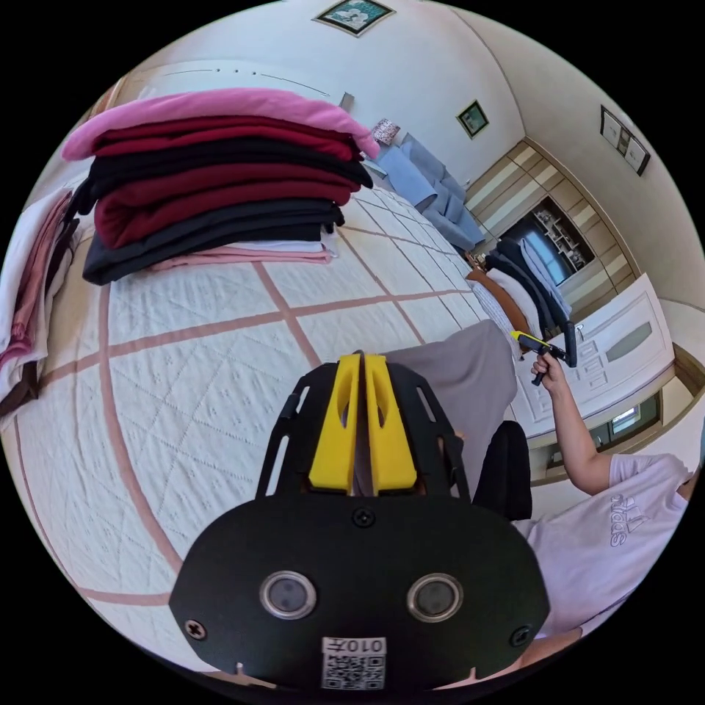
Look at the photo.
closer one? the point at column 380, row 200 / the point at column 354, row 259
point at column 354, row 259
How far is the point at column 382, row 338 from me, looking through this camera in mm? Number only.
283
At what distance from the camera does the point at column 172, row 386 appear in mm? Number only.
127
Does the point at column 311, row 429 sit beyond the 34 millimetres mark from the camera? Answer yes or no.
Yes
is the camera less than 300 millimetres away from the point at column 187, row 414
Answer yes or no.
Yes
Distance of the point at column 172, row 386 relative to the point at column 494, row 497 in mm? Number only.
624
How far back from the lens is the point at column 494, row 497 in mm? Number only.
361
